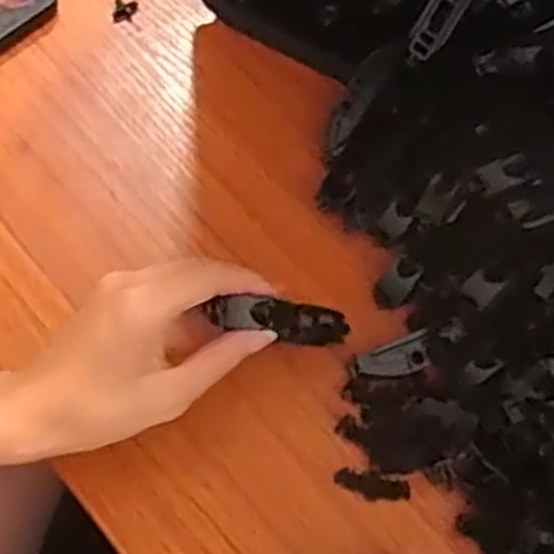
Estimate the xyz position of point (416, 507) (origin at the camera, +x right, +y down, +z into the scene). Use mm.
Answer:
(66, 110, 418)

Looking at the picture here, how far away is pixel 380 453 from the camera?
0.423 metres

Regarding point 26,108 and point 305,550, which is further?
point 26,108

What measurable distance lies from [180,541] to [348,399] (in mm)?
106

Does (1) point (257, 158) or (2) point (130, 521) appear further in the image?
(1) point (257, 158)

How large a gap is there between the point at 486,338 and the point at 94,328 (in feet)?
0.637

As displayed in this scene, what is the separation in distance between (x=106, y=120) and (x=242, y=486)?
227 millimetres

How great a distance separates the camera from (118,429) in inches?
14.48

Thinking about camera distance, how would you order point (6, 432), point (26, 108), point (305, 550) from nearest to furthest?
point (6, 432) → point (305, 550) → point (26, 108)

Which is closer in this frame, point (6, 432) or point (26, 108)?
point (6, 432)

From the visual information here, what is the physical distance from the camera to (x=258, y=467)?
1.375ft

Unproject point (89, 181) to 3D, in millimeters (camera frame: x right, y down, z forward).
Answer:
(-108, -55, 483)

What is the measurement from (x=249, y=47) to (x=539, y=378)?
261 millimetres

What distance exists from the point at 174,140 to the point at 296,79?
0.274ft

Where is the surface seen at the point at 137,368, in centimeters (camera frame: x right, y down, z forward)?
(-6.0, 3.9, 36.4)

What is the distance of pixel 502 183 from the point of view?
1.434ft

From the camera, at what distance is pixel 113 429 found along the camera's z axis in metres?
0.367

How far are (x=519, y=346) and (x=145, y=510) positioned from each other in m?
0.197

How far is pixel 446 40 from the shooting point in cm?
48.2

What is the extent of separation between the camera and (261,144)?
489 mm

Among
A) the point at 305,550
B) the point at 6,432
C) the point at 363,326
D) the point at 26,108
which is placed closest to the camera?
the point at 6,432

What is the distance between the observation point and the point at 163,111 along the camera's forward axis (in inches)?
19.89

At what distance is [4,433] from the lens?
1.177ft
